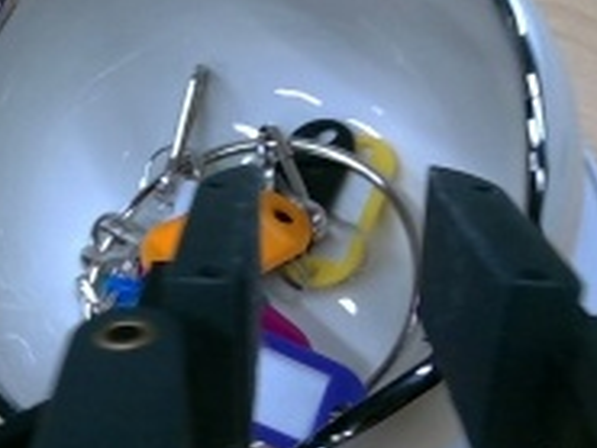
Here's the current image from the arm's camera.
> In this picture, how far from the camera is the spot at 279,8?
Roughly 183 millimeters.
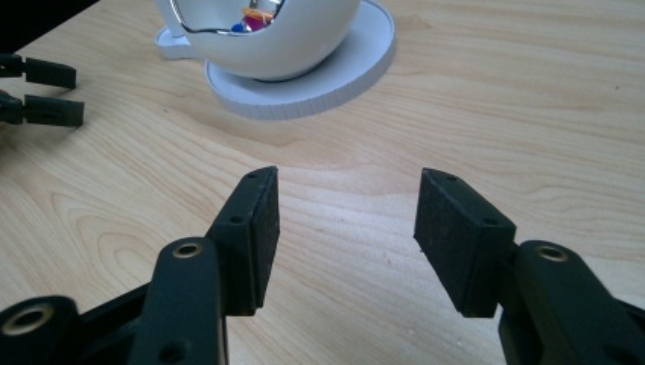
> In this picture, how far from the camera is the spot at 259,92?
Roughly 257 millimeters.
